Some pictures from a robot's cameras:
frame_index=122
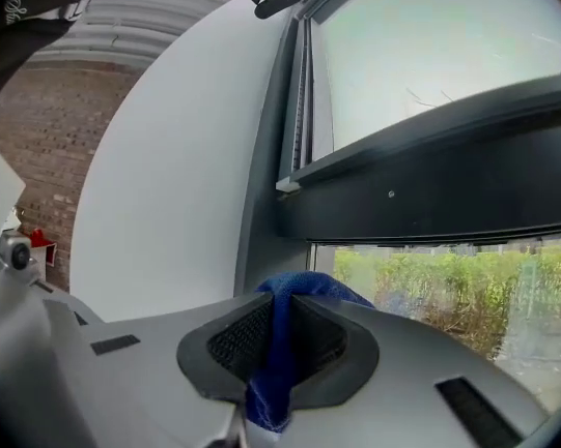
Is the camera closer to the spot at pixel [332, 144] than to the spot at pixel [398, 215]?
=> No
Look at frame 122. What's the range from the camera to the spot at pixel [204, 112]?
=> The z-distance from the camera to the spot at pixel [204, 112] is 22.4 cm.
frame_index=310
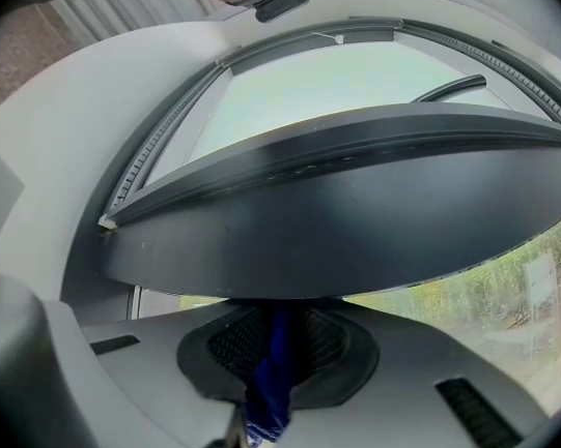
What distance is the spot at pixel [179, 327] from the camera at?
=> The range from the camera to the spot at pixel [179, 327] is 5.2 cm.
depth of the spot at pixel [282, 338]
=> The spot at pixel [282, 338] is at a depth of 10.0 cm.
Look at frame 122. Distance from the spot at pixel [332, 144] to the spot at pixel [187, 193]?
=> The distance from the spot at pixel [187, 193] to the spot at pixel [332, 144] is 25.1 cm.
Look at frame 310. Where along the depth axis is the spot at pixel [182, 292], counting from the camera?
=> Relative to the camera, the spot at pixel [182, 292] sits at a depth of 8.4 cm.
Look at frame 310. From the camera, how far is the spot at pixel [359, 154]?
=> Along the camera's viewing axis, the spot at pixel [359, 154] is 8.9 cm out.
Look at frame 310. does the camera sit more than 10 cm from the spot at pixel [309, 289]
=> No
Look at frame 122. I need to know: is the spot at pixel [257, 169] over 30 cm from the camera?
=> No
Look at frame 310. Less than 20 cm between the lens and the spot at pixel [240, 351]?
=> Yes
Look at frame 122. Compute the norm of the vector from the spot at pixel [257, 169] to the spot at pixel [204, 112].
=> The 3D distance between the spot at pixel [257, 169] and the spot at pixel [204, 112] comes to 14.7 cm.
